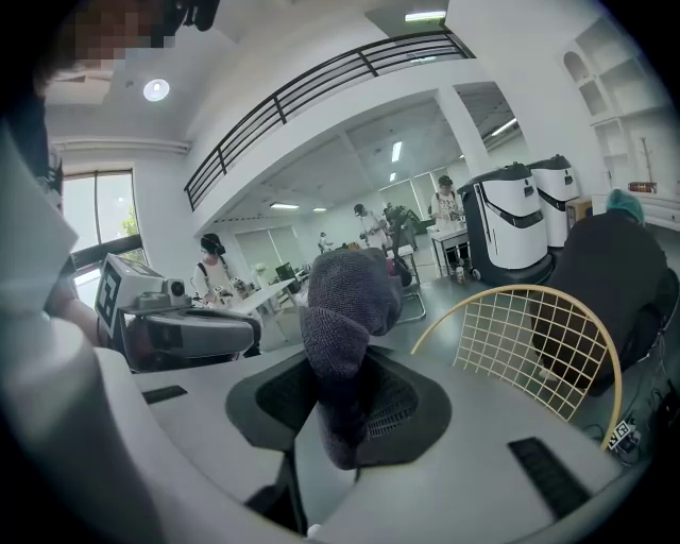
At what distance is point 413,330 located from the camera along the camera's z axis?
4.254 feet

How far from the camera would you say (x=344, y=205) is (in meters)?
5.284

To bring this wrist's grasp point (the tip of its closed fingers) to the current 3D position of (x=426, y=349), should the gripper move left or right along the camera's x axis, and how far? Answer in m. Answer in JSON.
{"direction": "right", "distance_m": 0.644}

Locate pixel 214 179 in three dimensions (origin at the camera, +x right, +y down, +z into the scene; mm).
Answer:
(-2693, -1827, 2598)

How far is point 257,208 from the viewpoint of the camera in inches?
160.49

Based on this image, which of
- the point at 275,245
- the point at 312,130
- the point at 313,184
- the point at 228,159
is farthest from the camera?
the point at 275,245

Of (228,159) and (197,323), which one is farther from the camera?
(228,159)

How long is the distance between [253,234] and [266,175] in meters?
2.999

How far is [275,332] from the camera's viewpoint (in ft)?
7.565

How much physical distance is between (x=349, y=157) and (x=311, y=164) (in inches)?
34.05

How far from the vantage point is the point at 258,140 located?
2169 millimetres

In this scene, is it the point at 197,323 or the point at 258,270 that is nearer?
the point at 197,323

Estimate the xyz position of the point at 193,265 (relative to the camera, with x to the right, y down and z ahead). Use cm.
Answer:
(-339.3, -2.6, 290.6)

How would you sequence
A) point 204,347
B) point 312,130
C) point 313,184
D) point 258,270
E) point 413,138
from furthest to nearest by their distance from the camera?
1. point 313,184
2. point 413,138
3. point 312,130
4. point 258,270
5. point 204,347

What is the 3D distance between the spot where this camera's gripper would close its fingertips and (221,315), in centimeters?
10.0

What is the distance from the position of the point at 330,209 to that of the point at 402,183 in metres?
2.946

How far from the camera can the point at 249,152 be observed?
207.2 cm

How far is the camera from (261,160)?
6.869ft

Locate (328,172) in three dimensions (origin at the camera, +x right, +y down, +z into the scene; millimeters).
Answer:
(-335, -2249, 3548)

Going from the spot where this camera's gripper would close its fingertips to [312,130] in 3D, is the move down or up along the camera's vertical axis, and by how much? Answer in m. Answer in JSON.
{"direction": "up", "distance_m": 1.903}

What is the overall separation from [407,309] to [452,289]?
0.567 metres

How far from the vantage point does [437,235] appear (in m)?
2.146

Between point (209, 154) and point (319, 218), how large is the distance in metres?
3.755

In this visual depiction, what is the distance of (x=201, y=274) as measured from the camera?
1.283 meters

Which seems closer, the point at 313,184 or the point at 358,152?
the point at 358,152

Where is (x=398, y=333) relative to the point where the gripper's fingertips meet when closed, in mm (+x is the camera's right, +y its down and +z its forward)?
(514, 552, 1246)

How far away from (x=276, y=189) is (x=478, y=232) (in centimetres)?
374.6
